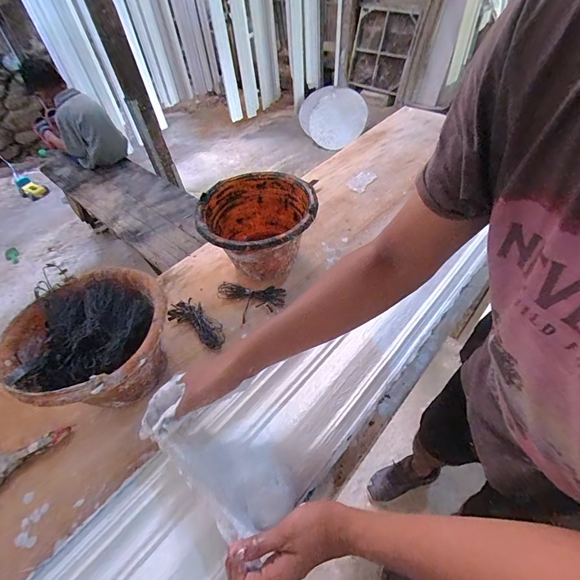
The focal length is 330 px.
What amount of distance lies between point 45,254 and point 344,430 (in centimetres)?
238.3

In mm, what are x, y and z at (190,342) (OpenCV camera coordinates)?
(-208, 110, 680)

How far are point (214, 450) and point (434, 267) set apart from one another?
15.55 inches

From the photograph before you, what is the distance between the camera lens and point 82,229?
2.230m

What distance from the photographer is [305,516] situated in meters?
0.358

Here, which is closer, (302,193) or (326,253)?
(302,193)

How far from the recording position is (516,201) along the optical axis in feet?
0.823

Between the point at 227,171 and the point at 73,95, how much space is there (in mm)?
1227

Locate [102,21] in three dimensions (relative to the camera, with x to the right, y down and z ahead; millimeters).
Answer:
(-847, -1209, 1474)

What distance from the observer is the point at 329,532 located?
346mm

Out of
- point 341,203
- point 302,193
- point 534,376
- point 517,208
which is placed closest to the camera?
point 517,208

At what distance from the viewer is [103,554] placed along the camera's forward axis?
0.405m

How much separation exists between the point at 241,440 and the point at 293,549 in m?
0.169

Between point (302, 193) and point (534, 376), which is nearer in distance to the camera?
point (534, 376)

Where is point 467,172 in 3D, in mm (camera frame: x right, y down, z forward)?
(148, -98, 271)

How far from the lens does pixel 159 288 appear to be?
1.868 ft

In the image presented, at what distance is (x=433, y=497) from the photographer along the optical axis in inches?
44.96

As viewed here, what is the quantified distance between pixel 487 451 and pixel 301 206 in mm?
575

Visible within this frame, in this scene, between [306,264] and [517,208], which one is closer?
[517,208]

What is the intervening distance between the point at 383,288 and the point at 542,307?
17.9cm

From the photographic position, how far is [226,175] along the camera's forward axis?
266.2cm

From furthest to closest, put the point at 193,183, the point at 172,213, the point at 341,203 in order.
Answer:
1. the point at 193,183
2. the point at 172,213
3. the point at 341,203

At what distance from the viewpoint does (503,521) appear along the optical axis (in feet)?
1.030
